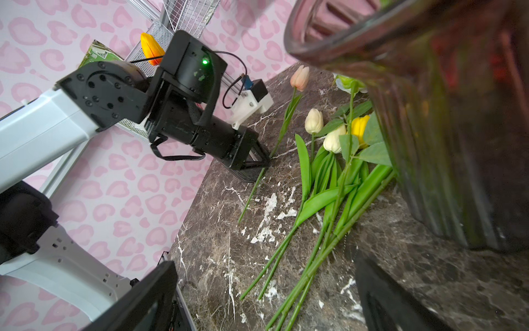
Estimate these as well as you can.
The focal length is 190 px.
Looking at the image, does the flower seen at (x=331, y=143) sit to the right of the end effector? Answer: yes
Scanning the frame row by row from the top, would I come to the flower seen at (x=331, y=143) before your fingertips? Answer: yes
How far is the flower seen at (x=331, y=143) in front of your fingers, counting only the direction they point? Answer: 9 in
